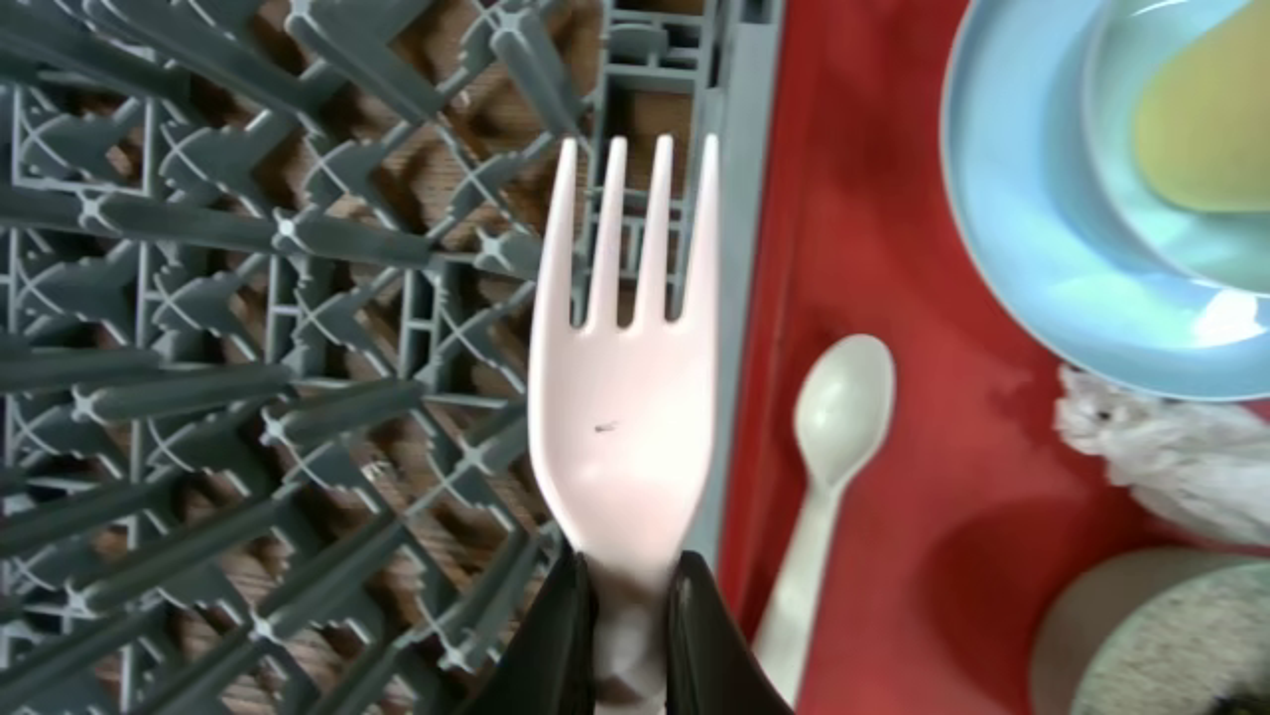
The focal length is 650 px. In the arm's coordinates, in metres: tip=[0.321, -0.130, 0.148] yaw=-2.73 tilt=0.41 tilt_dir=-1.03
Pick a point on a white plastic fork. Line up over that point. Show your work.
White plastic fork: pixel (645, 453)
Where the gripper would land: (629, 587)
Gap right in the picture ≈ 0.002 m
Gap up in the picture ≈ 0.020 m
Picture right, in the arm's axes = (cos(yaw), sin(yaw)) = (cos(-2.73), sin(-2.73)) = (-0.916, -0.400)
Picture up, in the arm's axes = (-sin(yaw), cos(yaw)) = (0.400, -0.916)
Move = gap right × picture right + gap up × picture up = 0.002 × (-0.916, -0.400) + 0.020 × (0.400, -0.916) = (0.006, -0.019) m
Target = tip + move = (0.321, -0.130) + (0.006, -0.019) = (0.327, -0.149) m
Distance to move = √(0.006² + (-0.019)²) = 0.01992 m
Lined up to begin with (within 0.02 m)? 0.01992 < 0.02, so yes
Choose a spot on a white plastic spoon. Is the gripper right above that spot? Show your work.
White plastic spoon: pixel (848, 388)
Where the gripper would land: (629, 587)
Gap right in the picture ≈ 0.070 m
Gap up in the picture ≈ 0.018 m
Picture right, in the arm's axes = (cos(yaw), sin(yaw)) = (cos(-2.73), sin(-2.73)) = (-0.916, -0.400)
Picture up, in the arm's axes = (-sin(yaw), cos(yaw)) = (0.400, -0.916)
Move = gap right × picture right + gap up × picture up = 0.070 × (-0.916, -0.400) + 0.018 × (0.400, -0.916) = (-0.057, -0.044) m
Target = tip + move = (0.321, -0.130) + (-0.057, -0.044) = (0.264, -0.174) m
Distance to move = √((-0.057)² + (-0.044)²) = 0.072 m
Lined up (within 0.02 m)? 0.072 ≥ 0.02, so no
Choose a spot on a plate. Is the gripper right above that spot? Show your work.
Plate: pixel (1161, 330)
Where the gripper would land: (629, 587)
Gap right in the picture ≈ 0.182 m
Gap up in the picture ≈ 0.040 m
Picture right, in the arm's axes = (cos(yaw), sin(yaw)) = (cos(-2.73), sin(-2.73)) = (-0.916, -0.400)
Picture up, in the arm's axes = (-sin(yaw), cos(yaw)) = (0.400, -0.916)
Move = gap right × picture right + gap up × picture up = 0.182 × (-0.916, -0.400) + 0.040 × (0.400, -0.916) = (-0.151, -0.109) m
Target = tip + move = (0.321, -0.130) + (-0.151, -0.109) = (0.170, -0.239) m
Distance to move = √((-0.151)² + (-0.109)²) = 0.186 m
Lined up (within 0.02 m)? 0.186 ≥ 0.02, so no
